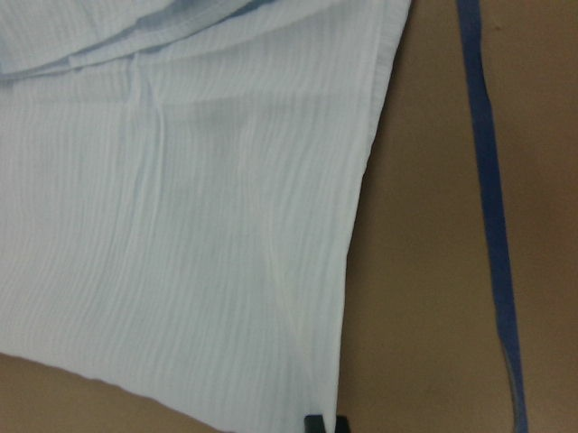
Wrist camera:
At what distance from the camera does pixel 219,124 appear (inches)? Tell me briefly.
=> 9.4 in.
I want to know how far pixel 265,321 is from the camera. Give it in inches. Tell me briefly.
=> Close to 9.4 in.
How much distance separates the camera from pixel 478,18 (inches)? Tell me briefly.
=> That's 7.9 in.
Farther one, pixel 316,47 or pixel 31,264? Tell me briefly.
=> Pixel 31,264 is more distant.
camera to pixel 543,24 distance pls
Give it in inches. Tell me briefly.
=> Its depth is about 7.6 in.
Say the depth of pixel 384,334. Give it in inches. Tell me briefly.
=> Roughly 9.2 in.
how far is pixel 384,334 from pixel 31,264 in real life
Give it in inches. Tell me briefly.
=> That's roughly 9.3 in.
